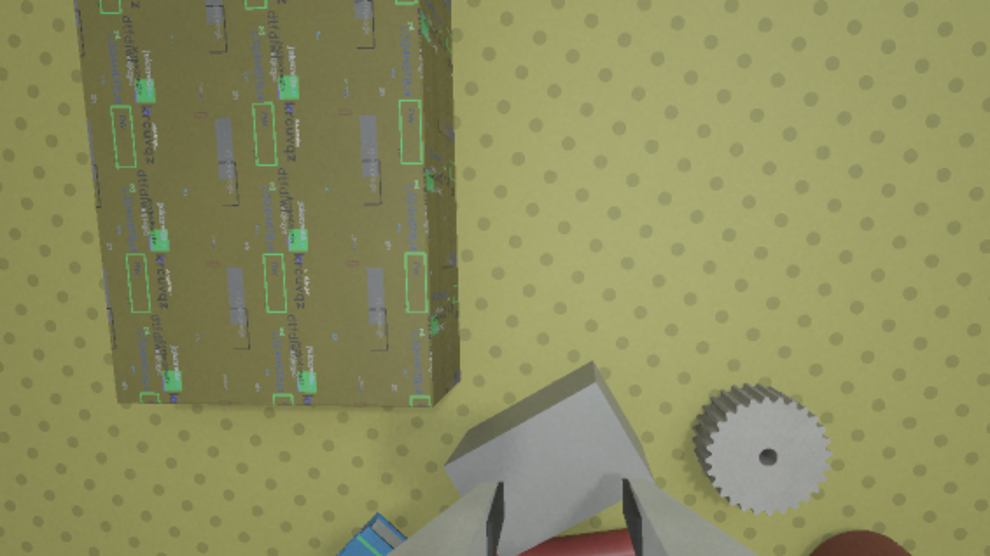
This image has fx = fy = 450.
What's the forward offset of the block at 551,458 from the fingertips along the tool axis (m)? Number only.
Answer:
0.022
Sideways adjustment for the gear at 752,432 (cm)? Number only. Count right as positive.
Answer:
7.9
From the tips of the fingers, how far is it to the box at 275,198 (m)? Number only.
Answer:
0.151
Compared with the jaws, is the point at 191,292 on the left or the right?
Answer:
left
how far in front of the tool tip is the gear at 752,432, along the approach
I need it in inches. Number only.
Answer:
1.4
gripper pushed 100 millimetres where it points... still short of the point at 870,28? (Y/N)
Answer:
N
